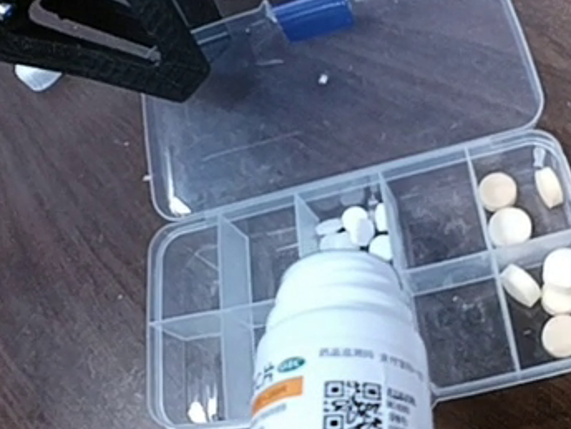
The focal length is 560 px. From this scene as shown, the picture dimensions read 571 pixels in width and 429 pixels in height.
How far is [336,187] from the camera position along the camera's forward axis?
6.56 inches

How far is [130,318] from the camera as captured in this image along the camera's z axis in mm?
191

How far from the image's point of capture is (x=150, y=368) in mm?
162

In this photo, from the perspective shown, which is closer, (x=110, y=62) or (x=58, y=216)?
(x=110, y=62)

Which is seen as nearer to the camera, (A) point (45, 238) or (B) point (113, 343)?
(B) point (113, 343)

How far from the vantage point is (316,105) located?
0.651 ft

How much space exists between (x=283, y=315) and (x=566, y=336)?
0.077 m

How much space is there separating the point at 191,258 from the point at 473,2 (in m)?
0.136

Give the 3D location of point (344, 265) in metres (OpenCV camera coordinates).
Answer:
(0.011, 0.010, 0.105)

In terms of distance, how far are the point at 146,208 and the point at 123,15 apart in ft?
0.241

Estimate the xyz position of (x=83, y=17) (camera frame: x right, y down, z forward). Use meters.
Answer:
(-0.078, -0.074, 0.198)

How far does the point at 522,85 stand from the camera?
0.556 ft

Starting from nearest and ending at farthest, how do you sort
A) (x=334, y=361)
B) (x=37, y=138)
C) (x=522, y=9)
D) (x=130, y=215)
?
1. (x=334, y=361)
2. (x=522, y=9)
3. (x=130, y=215)
4. (x=37, y=138)

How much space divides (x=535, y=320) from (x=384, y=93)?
93 millimetres

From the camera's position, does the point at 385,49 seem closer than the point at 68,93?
Yes

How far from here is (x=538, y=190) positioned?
0.147 meters

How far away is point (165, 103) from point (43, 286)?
0.090 metres

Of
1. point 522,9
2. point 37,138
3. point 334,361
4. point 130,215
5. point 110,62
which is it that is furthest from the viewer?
point 37,138

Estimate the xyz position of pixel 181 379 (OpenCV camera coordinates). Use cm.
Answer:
(-3.2, 5.1, 16.7)

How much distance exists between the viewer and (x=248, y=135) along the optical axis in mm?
204

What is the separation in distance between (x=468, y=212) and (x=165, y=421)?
106 mm

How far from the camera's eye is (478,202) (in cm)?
15.2

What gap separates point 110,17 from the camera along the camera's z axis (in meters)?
0.198
